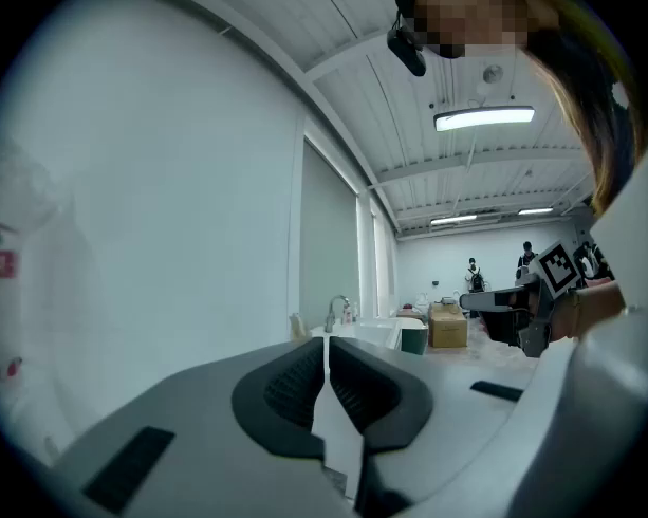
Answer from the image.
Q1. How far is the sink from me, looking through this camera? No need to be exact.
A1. 4 ft.

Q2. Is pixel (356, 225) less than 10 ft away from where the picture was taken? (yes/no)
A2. Yes.

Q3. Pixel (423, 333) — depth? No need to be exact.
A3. 5 ft.

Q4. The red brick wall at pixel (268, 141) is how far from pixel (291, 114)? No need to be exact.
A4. I can't spot any red brick wall.

